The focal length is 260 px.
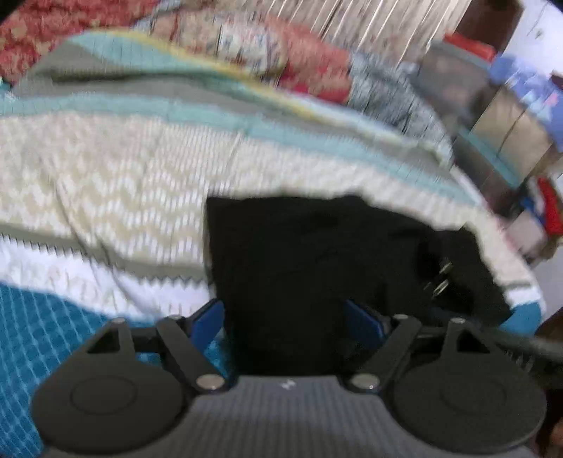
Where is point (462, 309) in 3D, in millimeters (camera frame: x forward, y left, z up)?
(257, -212, -82)

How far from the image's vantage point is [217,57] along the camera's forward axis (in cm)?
49.1

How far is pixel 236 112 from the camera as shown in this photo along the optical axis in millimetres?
451

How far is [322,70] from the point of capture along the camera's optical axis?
60.3 centimetres

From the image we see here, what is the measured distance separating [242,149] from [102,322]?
300 millimetres

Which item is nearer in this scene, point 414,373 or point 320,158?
point 414,373

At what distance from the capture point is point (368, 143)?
1.866 ft

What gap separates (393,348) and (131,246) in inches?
7.97

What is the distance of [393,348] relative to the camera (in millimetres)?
73

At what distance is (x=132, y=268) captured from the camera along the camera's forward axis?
177mm

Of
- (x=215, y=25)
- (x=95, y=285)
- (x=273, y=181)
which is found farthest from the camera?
(x=215, y=25)

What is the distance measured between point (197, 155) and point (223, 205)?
0.360 feet

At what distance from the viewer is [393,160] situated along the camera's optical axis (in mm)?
575

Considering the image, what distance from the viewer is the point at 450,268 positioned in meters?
0.276

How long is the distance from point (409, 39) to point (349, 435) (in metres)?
1.685

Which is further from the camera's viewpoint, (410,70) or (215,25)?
(410,70)

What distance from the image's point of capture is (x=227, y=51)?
493 mm

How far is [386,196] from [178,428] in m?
0.432

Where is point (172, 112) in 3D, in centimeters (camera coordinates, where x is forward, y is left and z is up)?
(37.3, 19.3, 21.7)

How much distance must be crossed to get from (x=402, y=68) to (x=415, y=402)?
1.660 metres

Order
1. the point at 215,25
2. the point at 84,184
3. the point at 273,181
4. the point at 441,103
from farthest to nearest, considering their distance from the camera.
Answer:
the point at 441,103
the point at 215,25
the point at 273,181
the point at 84,184

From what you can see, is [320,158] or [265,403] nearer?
[265,403]

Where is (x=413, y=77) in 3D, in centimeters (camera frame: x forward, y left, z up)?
(113.8, -71.3, 92.3)
